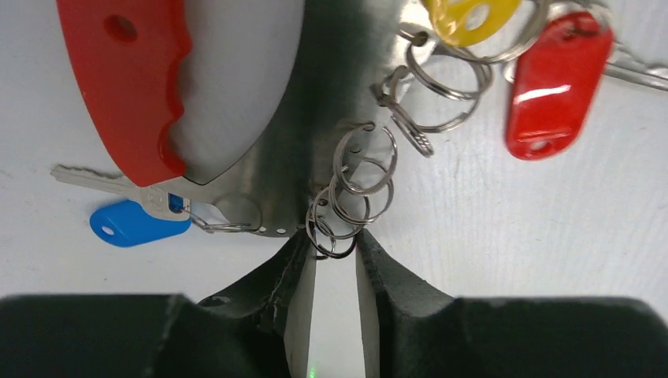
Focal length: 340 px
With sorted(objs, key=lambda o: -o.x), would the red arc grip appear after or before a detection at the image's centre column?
after
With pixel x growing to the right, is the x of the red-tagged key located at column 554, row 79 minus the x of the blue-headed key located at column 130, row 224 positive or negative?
positive
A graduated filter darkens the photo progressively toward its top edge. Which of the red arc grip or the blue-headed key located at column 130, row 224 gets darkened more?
the red arc grip
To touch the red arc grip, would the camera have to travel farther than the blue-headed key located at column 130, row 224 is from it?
no
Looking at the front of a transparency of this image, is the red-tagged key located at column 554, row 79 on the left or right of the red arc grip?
right
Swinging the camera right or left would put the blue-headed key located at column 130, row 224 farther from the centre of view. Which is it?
right
